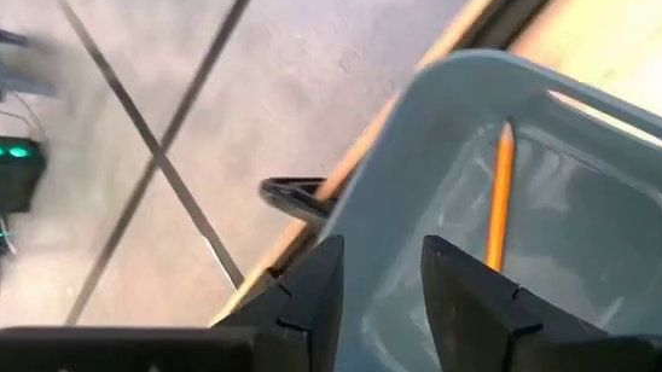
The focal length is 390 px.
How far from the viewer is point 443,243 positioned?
0.095 meters

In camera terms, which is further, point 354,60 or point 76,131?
point 76,131

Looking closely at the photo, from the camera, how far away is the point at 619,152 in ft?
0.587

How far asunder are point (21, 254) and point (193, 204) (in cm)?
194.1

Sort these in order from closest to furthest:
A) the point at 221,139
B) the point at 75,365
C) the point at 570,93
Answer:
the point at 75,365
the point at 570,93
the point at 221,139

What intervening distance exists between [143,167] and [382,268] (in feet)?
6.516

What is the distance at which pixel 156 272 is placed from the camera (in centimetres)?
191.0

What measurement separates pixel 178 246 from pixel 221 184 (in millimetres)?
414

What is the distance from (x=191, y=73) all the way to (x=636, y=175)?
72.13 inches

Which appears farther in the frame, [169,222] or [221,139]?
[169,222]

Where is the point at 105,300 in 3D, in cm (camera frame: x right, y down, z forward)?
(-122.6, 62.4, 217.7)

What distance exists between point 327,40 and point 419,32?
1.107ft

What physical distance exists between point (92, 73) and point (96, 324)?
1420mm

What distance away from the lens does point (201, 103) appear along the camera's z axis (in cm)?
172.7

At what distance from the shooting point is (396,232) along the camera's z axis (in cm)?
23.6

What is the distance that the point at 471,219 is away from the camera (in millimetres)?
224

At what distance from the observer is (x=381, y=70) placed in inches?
48.47

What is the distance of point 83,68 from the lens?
2331mm

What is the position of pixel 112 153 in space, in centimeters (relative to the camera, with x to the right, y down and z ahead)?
(-116.6, -17.1, 214.4)

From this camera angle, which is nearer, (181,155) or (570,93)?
(570,93)

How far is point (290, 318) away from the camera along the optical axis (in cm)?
6.2

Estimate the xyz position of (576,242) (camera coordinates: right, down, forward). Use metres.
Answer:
(0.127, 0.029, 0.195)

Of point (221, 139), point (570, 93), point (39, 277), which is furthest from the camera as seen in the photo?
point (39, 277)
